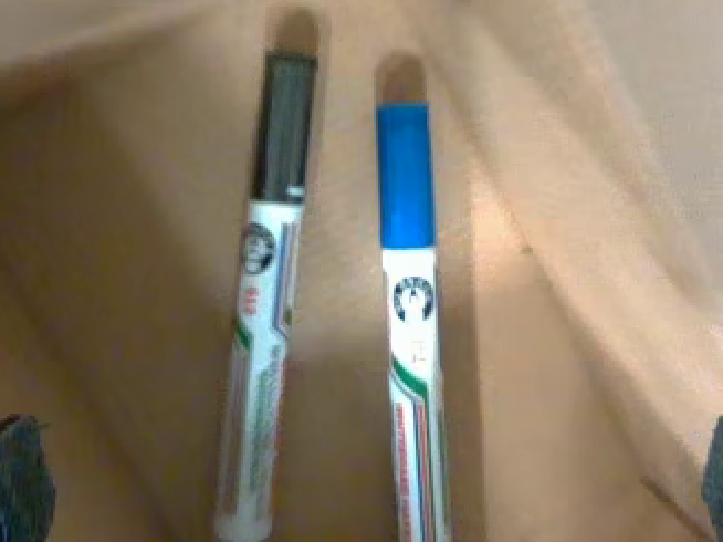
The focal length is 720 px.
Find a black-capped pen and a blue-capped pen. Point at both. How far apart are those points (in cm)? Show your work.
Black-capped pen: pixel (264, 315), depth ~ 19.1 cm
Blue-capped pen: pixel (414, 350), depth ~ 19.5 cm
Offset across the image ~ 4.1 cm
Depth offset = 19.5 - 19.1 = 0.4 cm
Straight-line distance = sqrt(offset across the image**2 + depth offset**2) = sqrt(4.1**2 + 0.4**2) = 4.1 cm
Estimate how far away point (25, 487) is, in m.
0.088
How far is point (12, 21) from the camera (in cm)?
12.4
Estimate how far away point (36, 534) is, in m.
0.092
